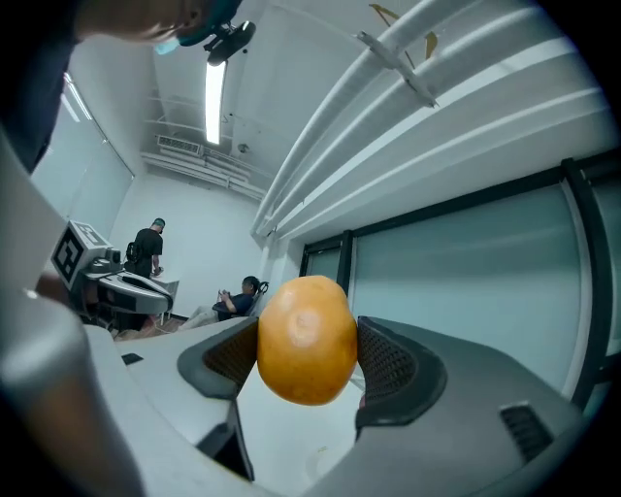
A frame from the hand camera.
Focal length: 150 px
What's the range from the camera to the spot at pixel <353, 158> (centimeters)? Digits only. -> 96.5
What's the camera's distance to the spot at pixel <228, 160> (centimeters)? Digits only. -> 246.1
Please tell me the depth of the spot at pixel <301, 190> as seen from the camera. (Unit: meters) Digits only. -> 1.297
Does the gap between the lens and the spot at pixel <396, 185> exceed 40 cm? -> Yep.
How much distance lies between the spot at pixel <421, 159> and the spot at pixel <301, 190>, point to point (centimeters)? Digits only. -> 96.9
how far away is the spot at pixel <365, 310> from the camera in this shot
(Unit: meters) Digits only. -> 1.130
